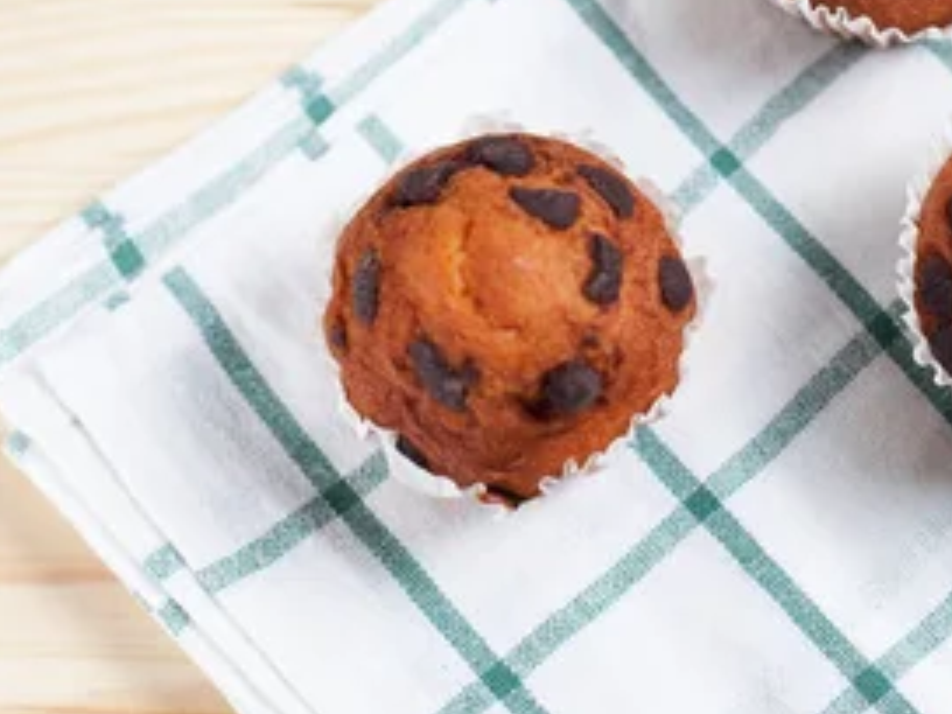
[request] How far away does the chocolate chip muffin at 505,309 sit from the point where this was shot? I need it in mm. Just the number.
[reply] 652
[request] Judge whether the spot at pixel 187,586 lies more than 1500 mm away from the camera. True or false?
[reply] false
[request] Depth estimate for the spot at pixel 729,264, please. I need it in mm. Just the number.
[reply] 709
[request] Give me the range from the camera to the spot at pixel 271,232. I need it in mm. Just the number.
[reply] 707
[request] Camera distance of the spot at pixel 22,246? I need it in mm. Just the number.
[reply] 721
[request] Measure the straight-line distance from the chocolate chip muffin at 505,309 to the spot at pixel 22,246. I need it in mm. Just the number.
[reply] 113
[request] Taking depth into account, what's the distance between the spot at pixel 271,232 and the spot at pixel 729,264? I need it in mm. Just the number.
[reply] 81
